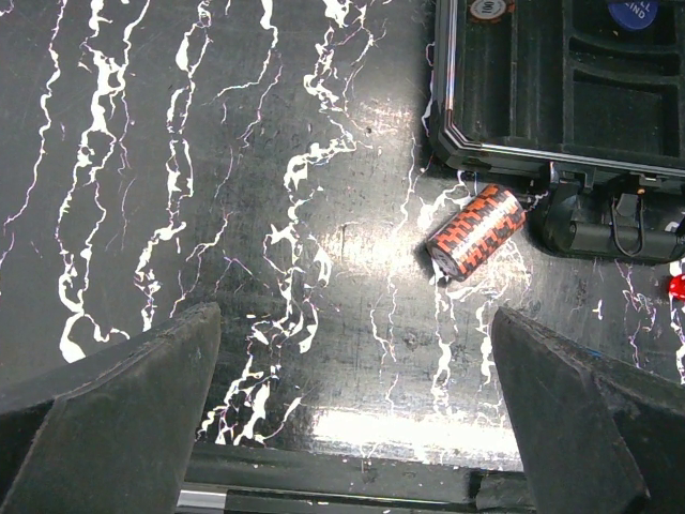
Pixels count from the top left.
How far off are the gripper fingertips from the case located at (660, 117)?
I estimate 38.3 cm.
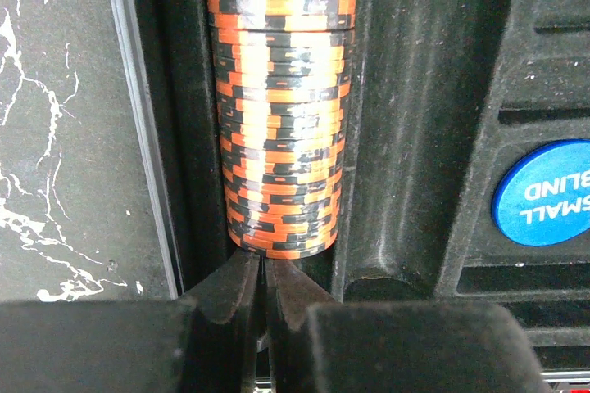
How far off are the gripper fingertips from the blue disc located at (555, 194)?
I estimate 12.3 cm.
